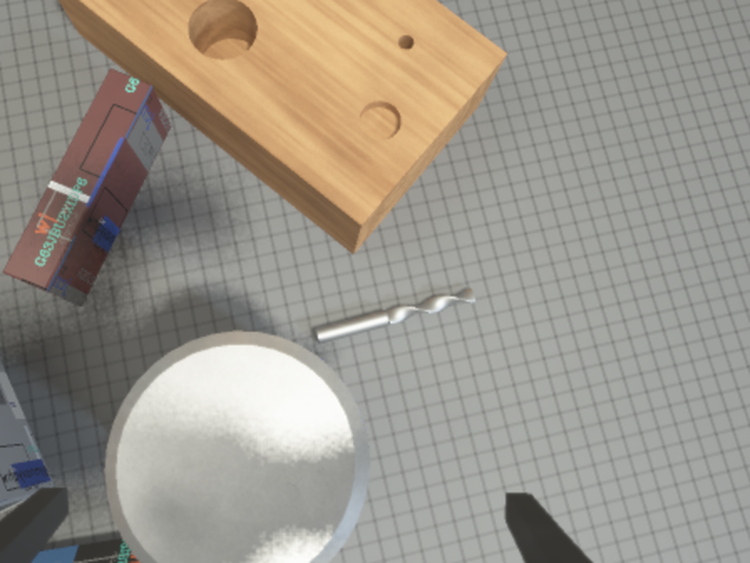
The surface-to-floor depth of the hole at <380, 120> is 0.5 cm.
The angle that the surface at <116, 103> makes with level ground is 0 degrees.
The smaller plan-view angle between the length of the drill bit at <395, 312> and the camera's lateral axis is 16 degrees.
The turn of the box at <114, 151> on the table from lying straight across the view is 68 degrees.
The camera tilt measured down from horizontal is 76 degrees.
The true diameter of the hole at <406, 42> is 0.7 cm.
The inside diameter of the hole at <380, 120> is 1.7 cm.
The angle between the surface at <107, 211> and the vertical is 0 degrees.
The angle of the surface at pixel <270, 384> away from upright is 90 degrees.
